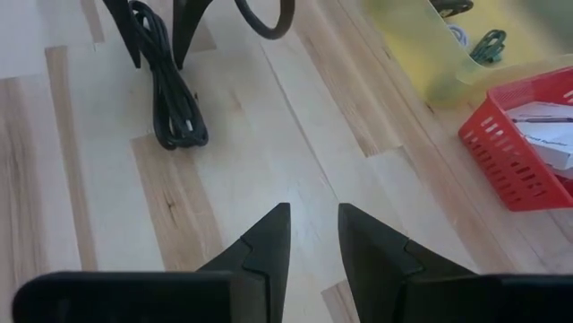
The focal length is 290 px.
Operator: Along the viewing direction, how far away is the surface at (259, 78), in millimetres?
Robot: That's 270 mm.
Operator: Please determine how far apart the surface at (396, 165) and the surface at (558, 48) are. (Unit: millimetres)
Robot: Just about 343 mm.
Operator: What's farther from the viewpoint: the surface at (494, 126) or the surface at (558, 48)?
Robot: I think the surface at (558, 48).
Operator: What's the depth to the surface at (554, 194), in millimetres?
Robot: I'd estimate 224 mm.
